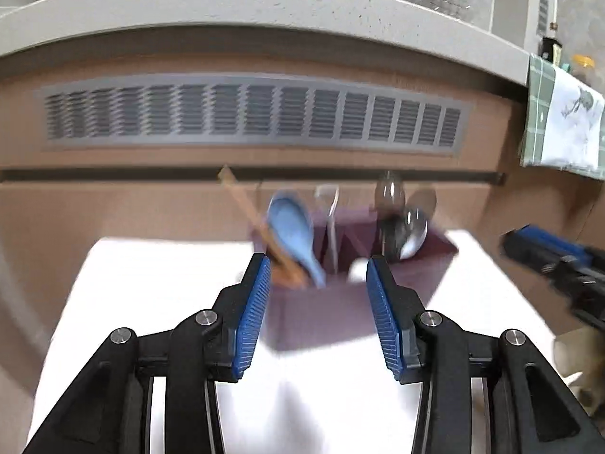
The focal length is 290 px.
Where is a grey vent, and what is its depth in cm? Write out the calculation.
Location: (249, 115)
Endpoints: (254, 144), (255, 75)
Size in pixels = √((255 − 254)² + (144 − 75)²) = 69 px
Physical size ≈ 7.7 cm
Distance = focal length × physical size ÷ size in pixels = 290 × 7.7 ÷ 69 = 32.4 cm
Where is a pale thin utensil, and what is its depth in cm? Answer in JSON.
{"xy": [330, 215], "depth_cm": 28.0}
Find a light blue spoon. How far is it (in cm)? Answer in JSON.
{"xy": [292, 232], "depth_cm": 25.8}
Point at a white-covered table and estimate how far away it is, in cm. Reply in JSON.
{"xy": [149, 292], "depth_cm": 27.5}
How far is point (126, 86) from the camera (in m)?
0.261
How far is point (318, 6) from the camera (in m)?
0.256
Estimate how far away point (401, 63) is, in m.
0.327
